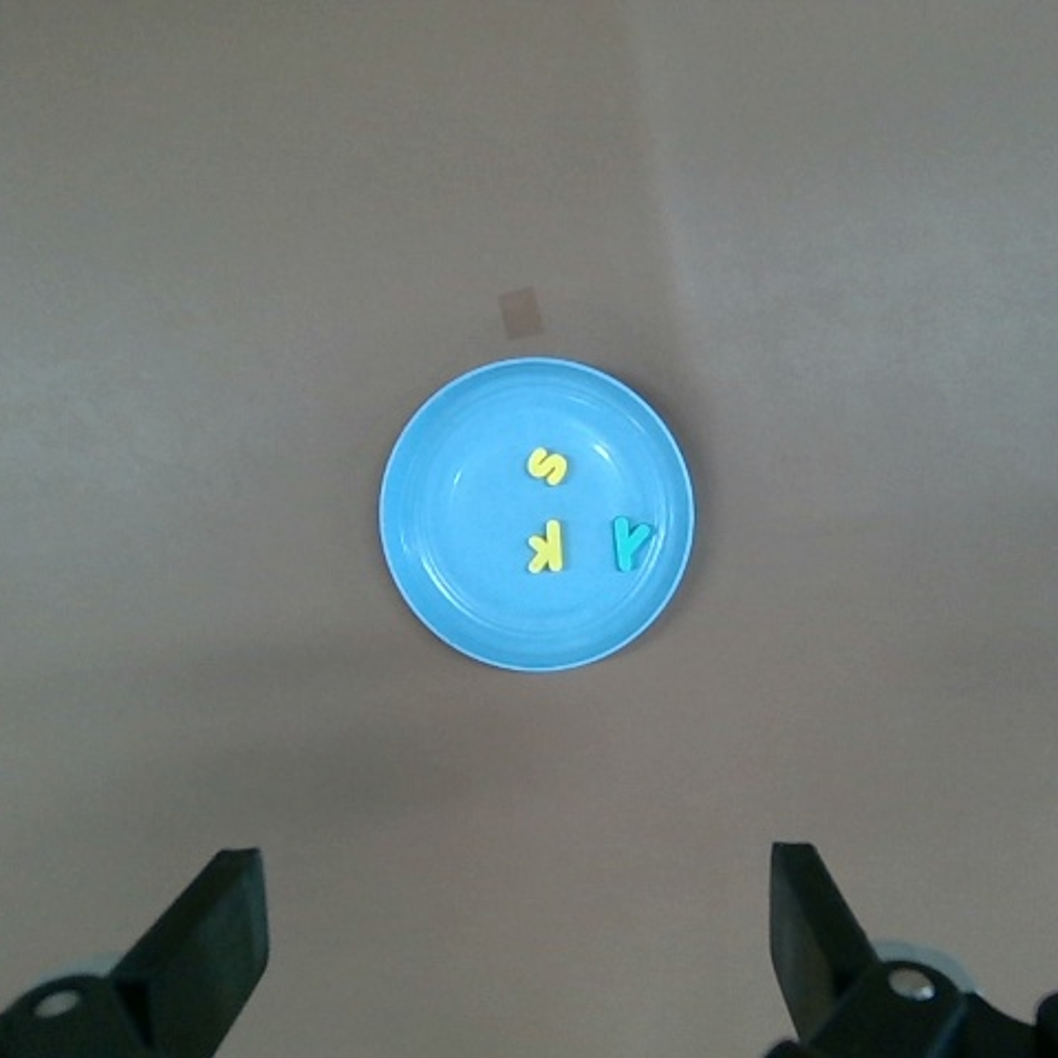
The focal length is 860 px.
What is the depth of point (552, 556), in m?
0.556
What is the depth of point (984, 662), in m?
0.560
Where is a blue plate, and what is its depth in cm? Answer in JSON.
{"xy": [536, 441], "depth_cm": 55.1}
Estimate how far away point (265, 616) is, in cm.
57.4
